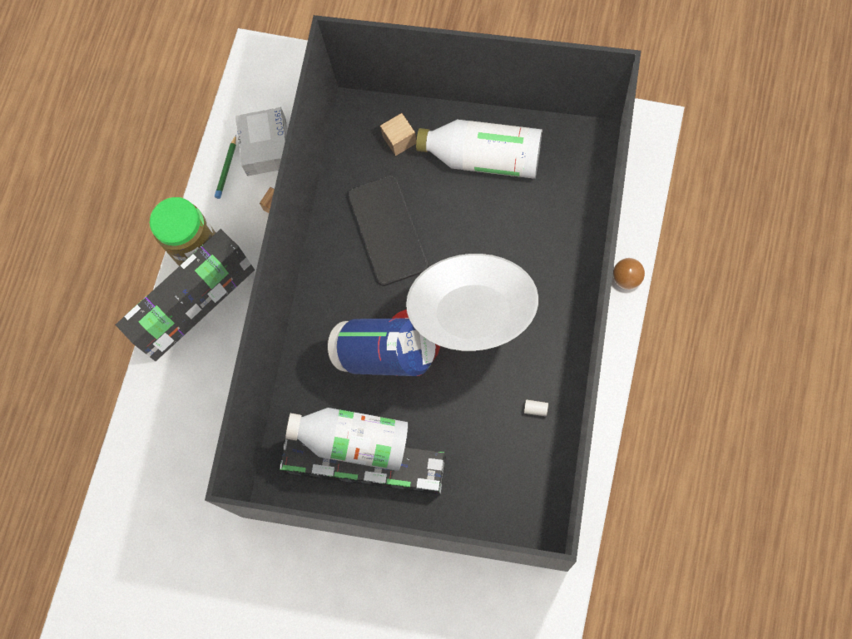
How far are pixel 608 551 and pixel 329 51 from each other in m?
1.010

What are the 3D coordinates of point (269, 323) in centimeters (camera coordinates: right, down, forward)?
(-18.9, 0.5, 128.0)

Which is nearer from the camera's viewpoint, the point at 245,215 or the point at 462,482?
the point at 462,482

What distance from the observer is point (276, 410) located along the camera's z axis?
1339 mm

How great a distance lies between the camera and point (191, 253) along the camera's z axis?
4.350 feet

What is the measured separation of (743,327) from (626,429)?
294 millimetres

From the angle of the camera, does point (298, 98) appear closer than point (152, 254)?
Yes

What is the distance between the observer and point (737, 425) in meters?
1.920

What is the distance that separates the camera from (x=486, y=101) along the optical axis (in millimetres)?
1430

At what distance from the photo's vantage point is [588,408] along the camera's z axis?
1.175 m

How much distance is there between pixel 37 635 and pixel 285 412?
89.2cm

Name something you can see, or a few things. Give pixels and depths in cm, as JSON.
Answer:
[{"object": "pencil", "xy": [225, 169], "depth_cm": 143.4}, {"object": "box", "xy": [185, 295], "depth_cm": 130.2}]

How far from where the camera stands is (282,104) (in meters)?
1.466

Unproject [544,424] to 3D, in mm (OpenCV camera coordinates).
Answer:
(146, 129, 1308)

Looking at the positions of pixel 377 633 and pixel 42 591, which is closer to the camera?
pixel 377 633

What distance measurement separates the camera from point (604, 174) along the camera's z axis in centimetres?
139.7

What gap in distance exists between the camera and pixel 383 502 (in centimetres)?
129.5

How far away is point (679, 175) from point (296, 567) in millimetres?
1171
